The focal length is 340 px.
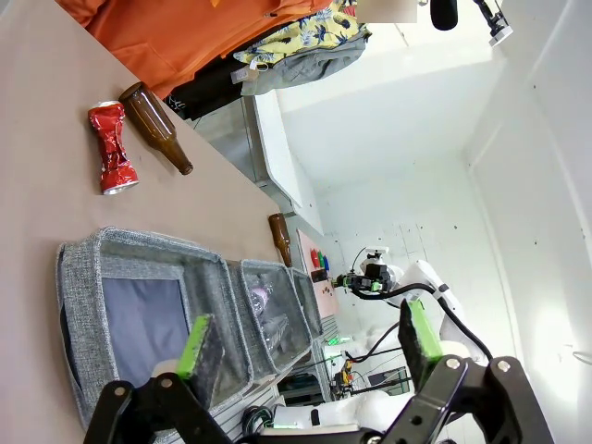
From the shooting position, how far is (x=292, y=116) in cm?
258.4

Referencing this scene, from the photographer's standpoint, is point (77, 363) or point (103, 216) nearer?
point (77, 363)

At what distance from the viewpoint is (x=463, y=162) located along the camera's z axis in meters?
3.227

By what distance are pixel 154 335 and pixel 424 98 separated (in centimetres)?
273.4

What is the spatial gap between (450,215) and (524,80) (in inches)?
59.59

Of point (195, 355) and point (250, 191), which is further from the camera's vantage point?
point (250, 191)

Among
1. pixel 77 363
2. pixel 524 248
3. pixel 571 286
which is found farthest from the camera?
pixel 524 248

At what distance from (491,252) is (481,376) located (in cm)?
334.3

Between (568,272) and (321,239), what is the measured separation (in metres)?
2.095

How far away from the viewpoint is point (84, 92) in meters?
0.382

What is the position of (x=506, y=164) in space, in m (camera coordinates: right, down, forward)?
(1.862, -0.555, 2.532)

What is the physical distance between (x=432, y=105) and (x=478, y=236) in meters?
1.335

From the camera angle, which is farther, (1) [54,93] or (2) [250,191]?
(2) [250,191]

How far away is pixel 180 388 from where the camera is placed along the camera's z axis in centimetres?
9.4

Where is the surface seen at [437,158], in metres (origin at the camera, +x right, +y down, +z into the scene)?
(1.503, -0.722, 3.291)

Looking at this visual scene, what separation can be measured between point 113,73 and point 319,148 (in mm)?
2621

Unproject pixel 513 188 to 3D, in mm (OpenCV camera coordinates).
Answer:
(1896, -336, 2484)

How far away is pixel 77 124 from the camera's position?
0.361 m

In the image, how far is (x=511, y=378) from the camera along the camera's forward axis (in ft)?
0.269

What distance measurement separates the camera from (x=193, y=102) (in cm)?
147.6

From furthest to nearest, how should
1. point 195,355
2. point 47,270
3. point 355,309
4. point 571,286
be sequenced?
point 355,309 → point 571,286 → point 47,270 → point 195,355

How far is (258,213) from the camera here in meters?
1.047

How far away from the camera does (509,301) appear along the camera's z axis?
8.791 ft
